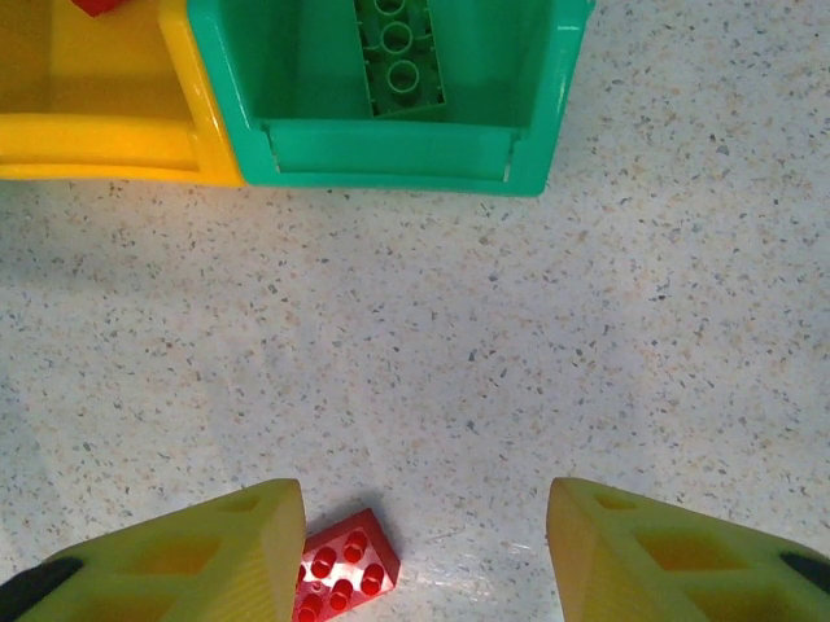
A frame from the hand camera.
(1) Suppose the arm on whichever side of the frame is closer handles the yellow bin at 108,93. Is that the right-side arm?
Solution: no
(2) Is it false that the yellow bin at 108,93 sits left of the photo's centre?
Solution: no
